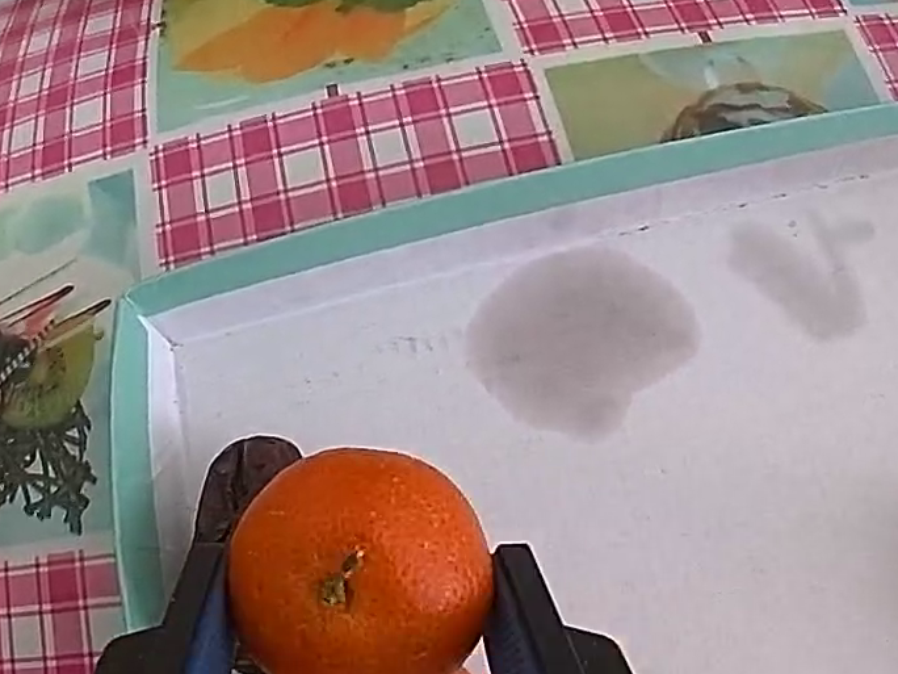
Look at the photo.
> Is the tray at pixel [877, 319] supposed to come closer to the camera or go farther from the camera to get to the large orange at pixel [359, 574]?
closer
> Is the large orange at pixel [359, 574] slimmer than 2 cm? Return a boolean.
false
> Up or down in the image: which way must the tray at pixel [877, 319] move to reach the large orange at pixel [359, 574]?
down
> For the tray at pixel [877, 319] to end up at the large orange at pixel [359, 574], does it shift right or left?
left
